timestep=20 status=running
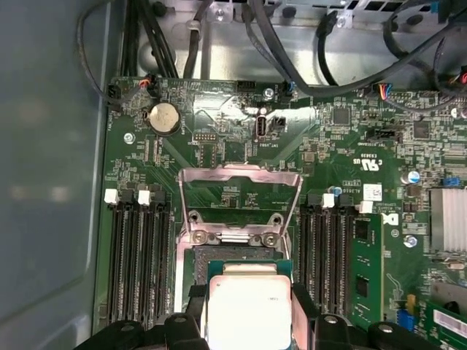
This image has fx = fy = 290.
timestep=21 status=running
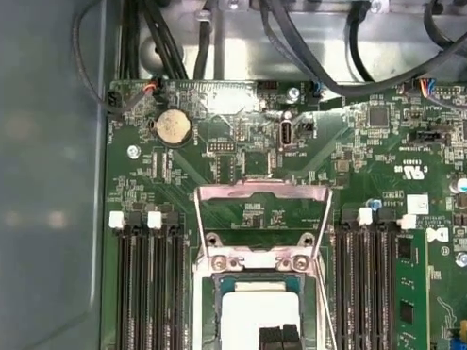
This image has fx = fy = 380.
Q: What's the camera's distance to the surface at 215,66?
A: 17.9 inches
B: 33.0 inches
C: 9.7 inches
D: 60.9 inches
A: C
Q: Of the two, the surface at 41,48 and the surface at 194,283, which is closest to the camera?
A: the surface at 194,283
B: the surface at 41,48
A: B
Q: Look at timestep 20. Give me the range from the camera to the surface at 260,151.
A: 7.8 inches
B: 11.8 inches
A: A
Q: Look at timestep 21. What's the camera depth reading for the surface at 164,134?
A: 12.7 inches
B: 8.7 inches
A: B
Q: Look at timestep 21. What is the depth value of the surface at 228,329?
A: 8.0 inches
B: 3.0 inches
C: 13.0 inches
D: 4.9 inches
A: A
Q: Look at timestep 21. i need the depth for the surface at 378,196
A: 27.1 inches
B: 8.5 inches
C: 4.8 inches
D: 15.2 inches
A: B
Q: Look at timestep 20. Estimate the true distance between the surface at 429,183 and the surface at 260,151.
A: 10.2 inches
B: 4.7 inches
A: B
